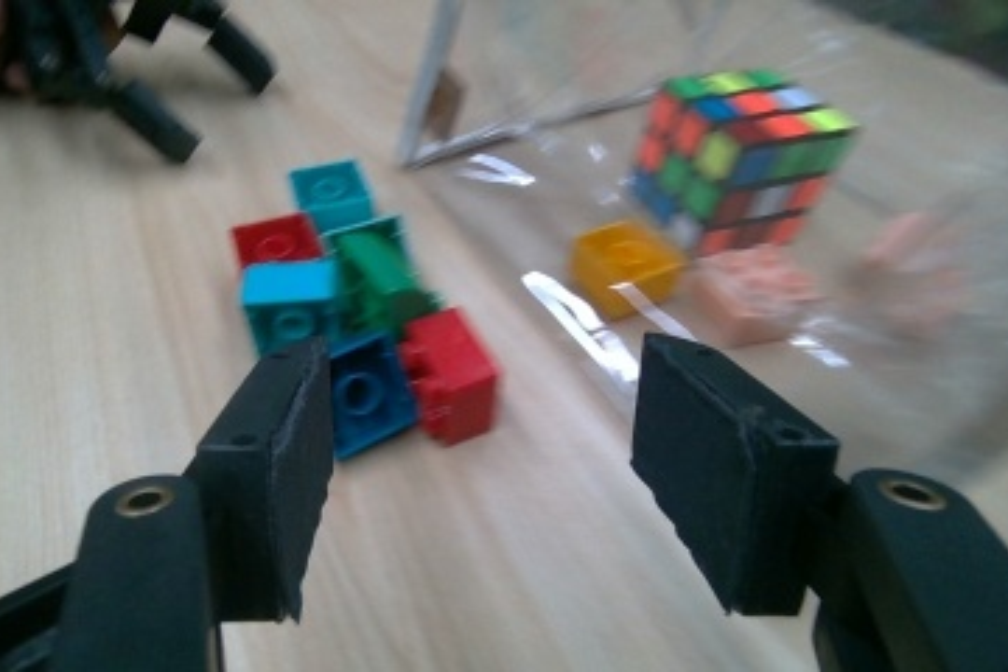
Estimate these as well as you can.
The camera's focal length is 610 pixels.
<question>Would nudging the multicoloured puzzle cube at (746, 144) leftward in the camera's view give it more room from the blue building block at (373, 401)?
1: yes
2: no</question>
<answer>2</answer>
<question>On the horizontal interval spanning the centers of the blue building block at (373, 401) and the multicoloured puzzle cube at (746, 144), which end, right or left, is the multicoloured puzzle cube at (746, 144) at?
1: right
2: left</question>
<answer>1</answer>
